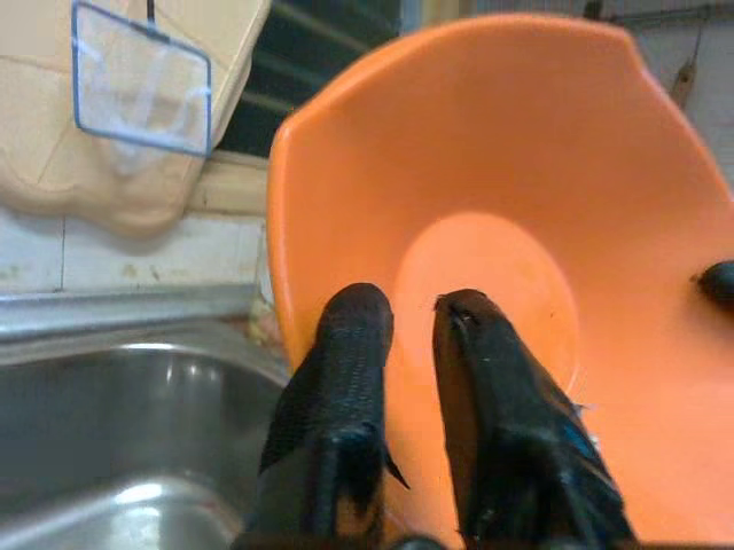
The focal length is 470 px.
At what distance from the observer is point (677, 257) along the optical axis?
196 mm

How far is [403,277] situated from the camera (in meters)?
0.157

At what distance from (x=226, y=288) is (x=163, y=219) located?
4.64 inches

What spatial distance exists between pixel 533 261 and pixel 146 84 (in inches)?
15.00

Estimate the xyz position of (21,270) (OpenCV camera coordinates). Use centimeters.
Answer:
(-31.0, -0.6, 40.6)

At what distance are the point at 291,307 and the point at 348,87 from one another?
5.8 centimetres

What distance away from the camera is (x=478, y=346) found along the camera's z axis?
73 millimetres

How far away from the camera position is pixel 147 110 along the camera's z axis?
1.349ft

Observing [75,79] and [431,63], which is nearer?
[431,63]

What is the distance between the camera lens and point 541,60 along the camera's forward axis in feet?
0.533

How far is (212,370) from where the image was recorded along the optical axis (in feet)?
1.394

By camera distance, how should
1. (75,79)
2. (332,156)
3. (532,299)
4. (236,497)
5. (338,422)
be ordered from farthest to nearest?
(236,497)
(75,79)
(532,299)
(332,156)
(338,422)

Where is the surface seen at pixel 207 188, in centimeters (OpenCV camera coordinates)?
(-18.6, -10.1, 52.3)

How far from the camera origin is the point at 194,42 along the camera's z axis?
0.472m

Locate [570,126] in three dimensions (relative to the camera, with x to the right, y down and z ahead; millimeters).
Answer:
(79, -61, 184)

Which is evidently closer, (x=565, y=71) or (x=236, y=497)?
(x=565, y=71)

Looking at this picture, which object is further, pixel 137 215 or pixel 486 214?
pixel 137 215

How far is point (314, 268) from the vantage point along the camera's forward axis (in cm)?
11.3

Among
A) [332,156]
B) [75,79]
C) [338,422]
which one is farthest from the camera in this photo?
[75,79]

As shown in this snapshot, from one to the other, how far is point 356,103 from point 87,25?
362mm

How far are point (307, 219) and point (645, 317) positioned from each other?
157mm

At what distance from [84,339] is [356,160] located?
373mm

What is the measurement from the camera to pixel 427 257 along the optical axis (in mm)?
165
